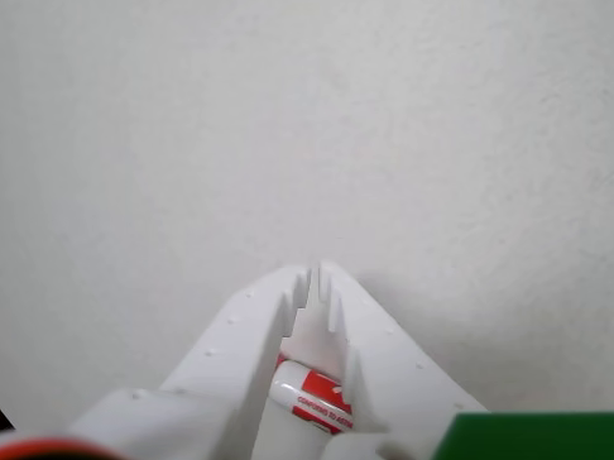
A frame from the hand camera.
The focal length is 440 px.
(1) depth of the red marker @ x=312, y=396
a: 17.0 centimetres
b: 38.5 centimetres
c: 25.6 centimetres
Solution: a
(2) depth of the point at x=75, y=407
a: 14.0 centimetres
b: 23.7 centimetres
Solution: b
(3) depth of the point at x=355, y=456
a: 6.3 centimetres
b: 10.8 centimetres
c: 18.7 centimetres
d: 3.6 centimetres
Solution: a
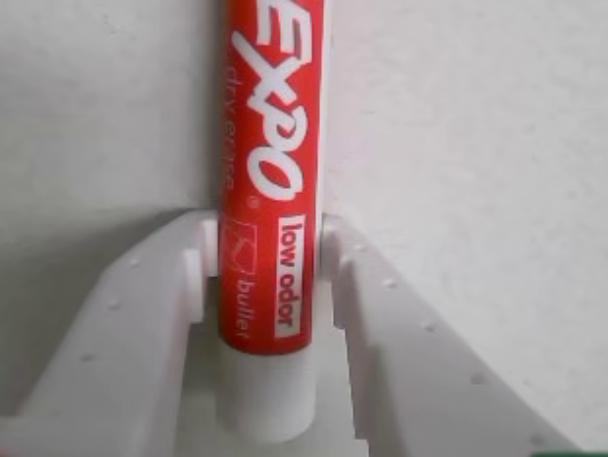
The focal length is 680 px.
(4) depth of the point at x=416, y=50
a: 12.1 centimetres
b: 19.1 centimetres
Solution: a
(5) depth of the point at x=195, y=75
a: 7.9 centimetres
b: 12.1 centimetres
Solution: b
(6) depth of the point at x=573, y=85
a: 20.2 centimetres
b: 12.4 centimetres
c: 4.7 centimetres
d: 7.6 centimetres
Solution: b
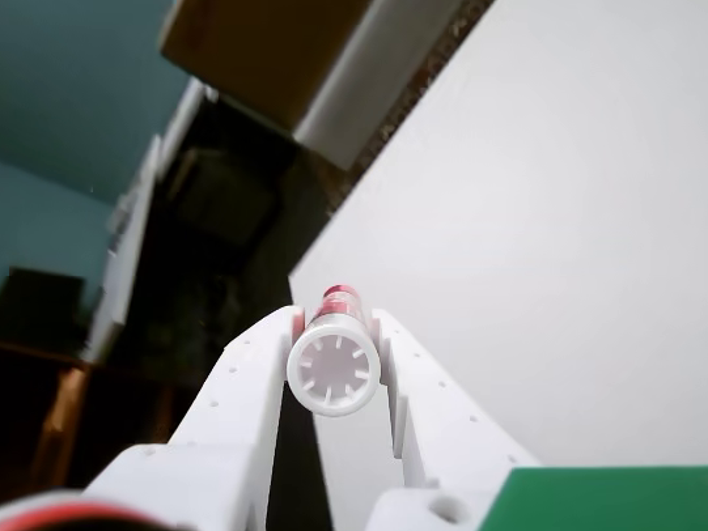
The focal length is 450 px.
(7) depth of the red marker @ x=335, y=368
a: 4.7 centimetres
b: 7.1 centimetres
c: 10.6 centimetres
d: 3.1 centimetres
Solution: c
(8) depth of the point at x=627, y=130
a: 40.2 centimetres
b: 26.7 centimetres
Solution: b
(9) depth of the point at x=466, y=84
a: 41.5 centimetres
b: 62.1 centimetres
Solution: a
